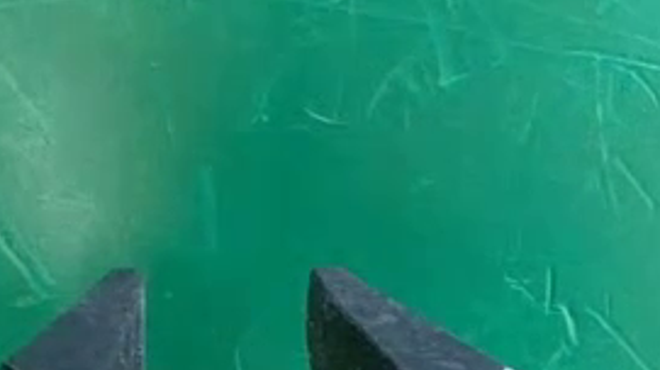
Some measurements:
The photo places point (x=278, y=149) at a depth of 123 mm.
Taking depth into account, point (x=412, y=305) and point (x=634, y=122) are 43 mm apart.
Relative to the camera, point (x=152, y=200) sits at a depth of 120 mm.
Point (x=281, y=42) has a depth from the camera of 122 mm.
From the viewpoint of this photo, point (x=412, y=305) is 126 mm away.
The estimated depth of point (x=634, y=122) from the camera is 130 mm.
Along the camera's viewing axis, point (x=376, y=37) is 124 mm out.
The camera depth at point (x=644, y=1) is 130 mm.
